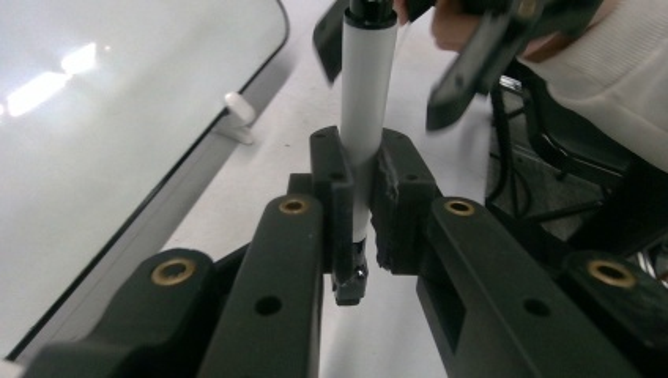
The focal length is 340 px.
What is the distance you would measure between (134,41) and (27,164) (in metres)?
0.085

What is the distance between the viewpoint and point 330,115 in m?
0.283

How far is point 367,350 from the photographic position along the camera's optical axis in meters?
0.187

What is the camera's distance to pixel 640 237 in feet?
1.195

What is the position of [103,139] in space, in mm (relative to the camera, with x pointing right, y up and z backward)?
(-113, 24, -166)

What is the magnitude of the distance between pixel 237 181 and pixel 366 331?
12.5cm

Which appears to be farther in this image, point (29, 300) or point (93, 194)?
point (93, 194)

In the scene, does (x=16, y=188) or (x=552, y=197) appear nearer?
(x=16, y=188)

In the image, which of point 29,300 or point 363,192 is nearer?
point 363,192

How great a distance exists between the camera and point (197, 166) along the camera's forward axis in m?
0.231

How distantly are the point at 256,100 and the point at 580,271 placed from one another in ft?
0.837

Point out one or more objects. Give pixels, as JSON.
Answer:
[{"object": "white marker", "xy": [366, 87]}]

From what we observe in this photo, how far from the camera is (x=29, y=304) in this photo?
13.6 cm

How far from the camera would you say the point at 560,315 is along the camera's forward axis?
0.163 ft

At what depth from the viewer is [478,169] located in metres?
0.286

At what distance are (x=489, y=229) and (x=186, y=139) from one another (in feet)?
0.583

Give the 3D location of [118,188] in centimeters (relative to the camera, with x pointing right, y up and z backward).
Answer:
(-10.6, 0.1, -16.8)

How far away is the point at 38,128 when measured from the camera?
0.148 m
